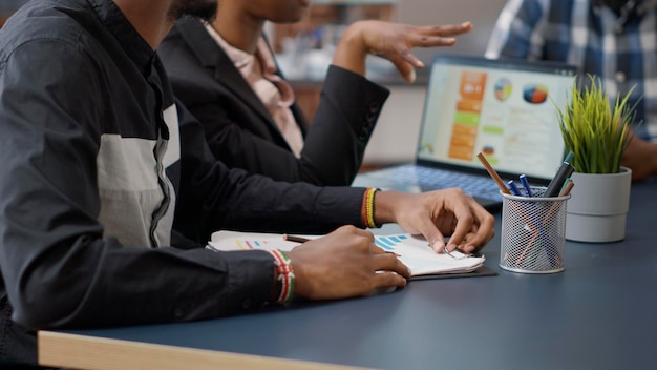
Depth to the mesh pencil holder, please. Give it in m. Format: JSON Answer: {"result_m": 1.68}
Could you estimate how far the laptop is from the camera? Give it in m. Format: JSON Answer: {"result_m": 2.24}
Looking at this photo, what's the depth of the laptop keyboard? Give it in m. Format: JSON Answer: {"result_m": 2.24}
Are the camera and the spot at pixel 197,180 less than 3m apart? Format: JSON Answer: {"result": true}
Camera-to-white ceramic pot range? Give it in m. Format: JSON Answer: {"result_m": 1.86}
